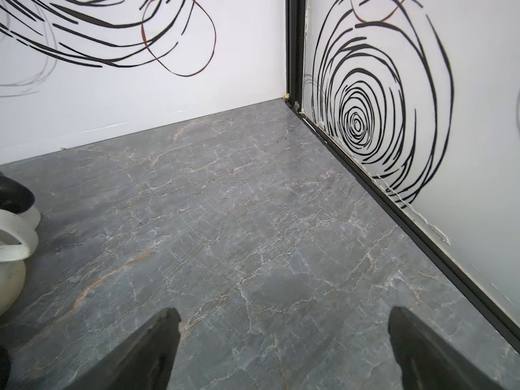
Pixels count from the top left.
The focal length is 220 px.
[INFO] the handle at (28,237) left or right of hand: Left
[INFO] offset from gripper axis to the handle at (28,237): Left: 250 millimeters; down: 45 millimeters
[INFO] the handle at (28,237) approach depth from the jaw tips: 114 millimeters
